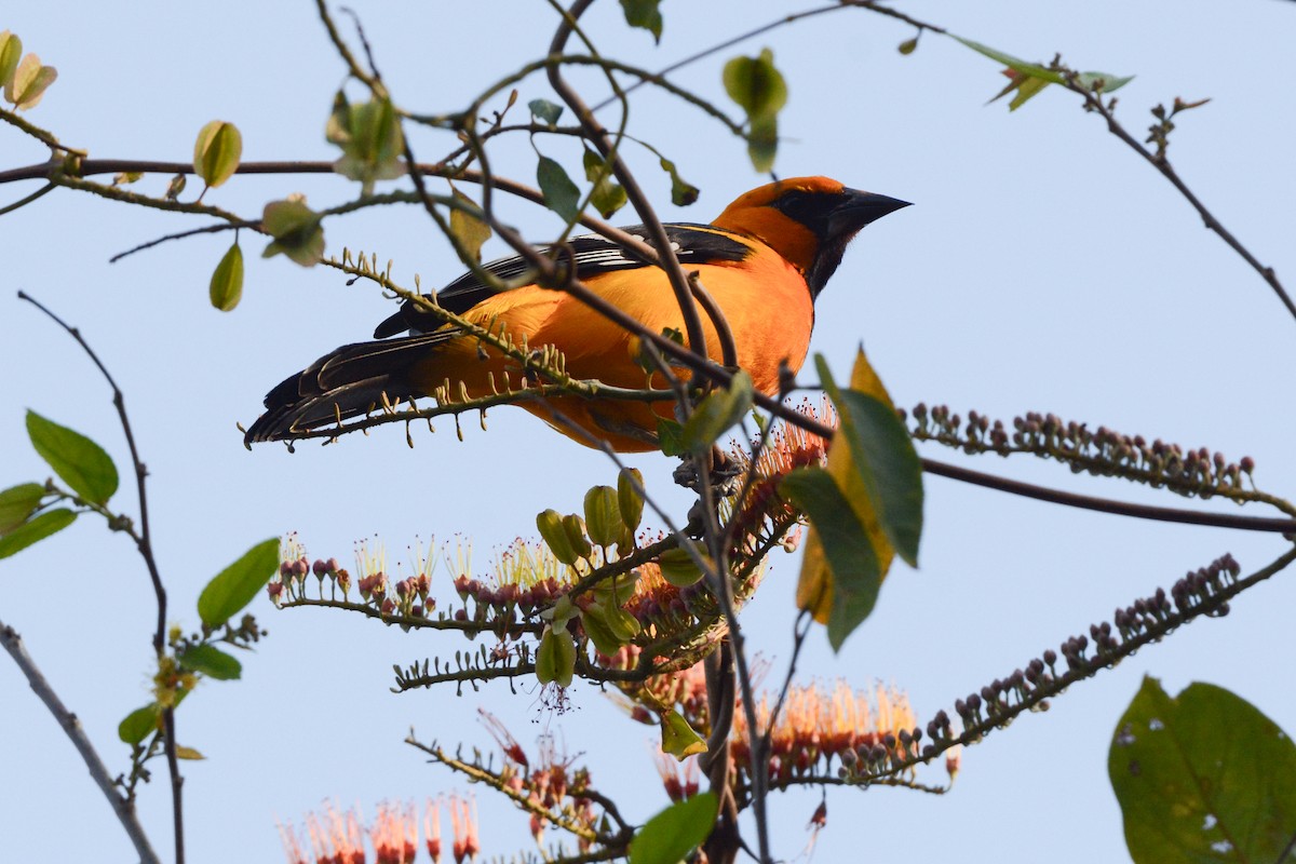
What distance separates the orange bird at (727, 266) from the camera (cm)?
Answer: 65.1
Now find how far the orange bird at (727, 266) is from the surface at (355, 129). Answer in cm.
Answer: 33.4
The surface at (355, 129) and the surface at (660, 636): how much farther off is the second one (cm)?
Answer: 15.9
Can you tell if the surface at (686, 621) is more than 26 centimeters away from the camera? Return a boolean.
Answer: true
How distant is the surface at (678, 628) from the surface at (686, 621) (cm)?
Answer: 0.2
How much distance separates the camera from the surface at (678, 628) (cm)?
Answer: 47.5
